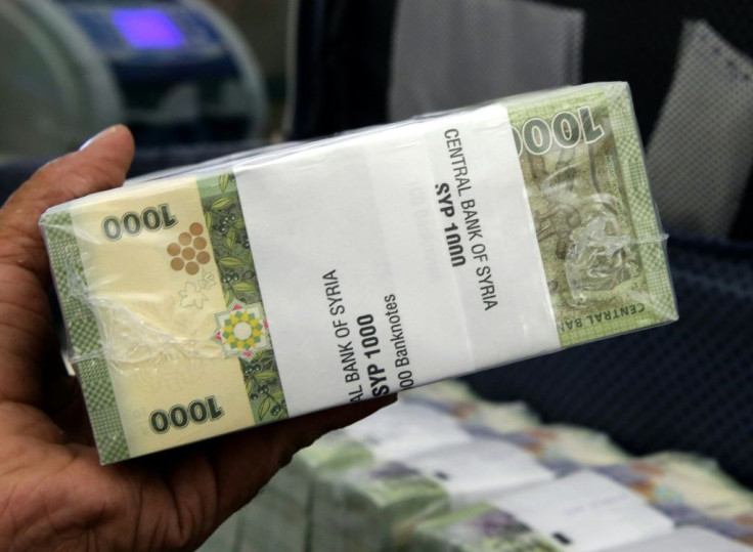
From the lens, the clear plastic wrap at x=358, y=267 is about 14.2 in away.
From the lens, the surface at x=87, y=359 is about 14.1 in away.
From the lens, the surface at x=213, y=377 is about 14.2 in away.
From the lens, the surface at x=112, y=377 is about 14.1 in away.
